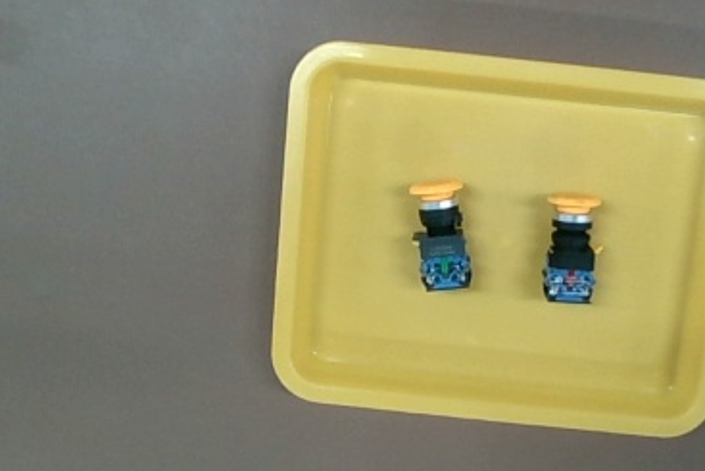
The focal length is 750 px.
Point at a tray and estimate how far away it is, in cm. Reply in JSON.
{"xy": [383, 120], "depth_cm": 55.6}
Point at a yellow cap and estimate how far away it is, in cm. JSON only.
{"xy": [438, 189], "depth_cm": 54.0}
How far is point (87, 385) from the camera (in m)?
0.587
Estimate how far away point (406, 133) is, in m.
0.557
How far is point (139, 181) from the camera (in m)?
0.564
